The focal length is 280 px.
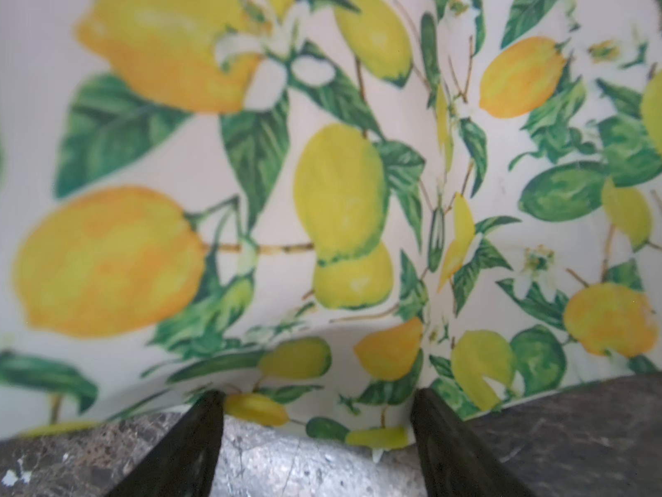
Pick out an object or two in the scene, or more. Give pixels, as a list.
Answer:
- lemon skirt (331, 215)

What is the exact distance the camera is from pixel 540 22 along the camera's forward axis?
0.096 meters

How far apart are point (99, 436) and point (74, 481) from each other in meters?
0.026

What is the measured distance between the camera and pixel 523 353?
0.100 meters

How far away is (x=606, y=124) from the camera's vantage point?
94mm

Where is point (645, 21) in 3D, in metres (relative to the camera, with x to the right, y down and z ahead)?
(0.098, -0.067, 0.091)

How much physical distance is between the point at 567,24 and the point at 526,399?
0.399 feet

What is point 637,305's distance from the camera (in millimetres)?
95

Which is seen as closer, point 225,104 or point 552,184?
point 225,104

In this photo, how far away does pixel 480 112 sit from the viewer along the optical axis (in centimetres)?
10.3

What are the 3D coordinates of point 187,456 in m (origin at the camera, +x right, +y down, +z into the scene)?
(-0.036, 0.049, 0.069)

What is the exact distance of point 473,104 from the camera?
0.103m

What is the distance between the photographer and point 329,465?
0.115 meters

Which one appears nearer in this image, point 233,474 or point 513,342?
point 513,342

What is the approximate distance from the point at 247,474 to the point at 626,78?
19.5cm

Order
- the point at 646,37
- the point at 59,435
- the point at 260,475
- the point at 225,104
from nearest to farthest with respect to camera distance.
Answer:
1. the point at 225,104
2. the point at 646,37
3. the point at 260,475
4. the point at 59,435

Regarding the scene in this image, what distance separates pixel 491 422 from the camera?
4.18 inches
